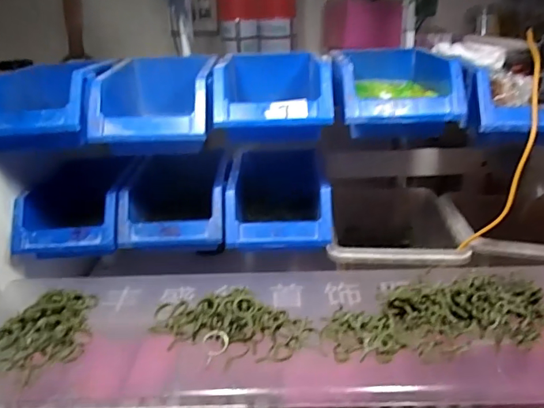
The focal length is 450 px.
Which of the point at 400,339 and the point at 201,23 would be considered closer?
the point at 400,339

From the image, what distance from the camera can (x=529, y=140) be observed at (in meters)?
0.452

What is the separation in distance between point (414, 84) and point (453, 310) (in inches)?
11.89

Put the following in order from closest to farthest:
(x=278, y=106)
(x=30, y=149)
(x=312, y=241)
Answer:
1. (x=278, y=106)
2. (x=312, y=241)
3. (x=30, y=149)

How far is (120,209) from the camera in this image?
0.526 metres

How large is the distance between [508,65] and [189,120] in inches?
14.05

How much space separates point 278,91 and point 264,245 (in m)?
0.216

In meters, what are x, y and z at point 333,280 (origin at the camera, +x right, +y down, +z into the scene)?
(0.066, 0.083, 0.491)

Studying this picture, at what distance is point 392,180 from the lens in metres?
0.665

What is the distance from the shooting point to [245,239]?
0.517 metres

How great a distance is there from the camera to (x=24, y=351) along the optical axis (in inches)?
15.73

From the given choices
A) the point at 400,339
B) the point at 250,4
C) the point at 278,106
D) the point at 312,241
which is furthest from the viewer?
the point at 250,4

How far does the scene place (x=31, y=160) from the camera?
575 millimetres

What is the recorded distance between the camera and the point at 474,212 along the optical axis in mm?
697

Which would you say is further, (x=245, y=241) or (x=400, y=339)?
(x=245, y=241)

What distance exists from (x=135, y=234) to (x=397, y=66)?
393mm

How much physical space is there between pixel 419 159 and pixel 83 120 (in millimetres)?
439

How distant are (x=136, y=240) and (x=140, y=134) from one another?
127 millimetres

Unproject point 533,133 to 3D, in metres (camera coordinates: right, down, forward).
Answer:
(0.259, -0.070, 0.450)

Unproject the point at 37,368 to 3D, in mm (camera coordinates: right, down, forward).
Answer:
(-202, 142, 391)

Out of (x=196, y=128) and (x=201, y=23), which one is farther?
(x=201, y=23)

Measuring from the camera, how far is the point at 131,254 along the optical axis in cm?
72.5

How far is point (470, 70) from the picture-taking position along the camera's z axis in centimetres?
48.0
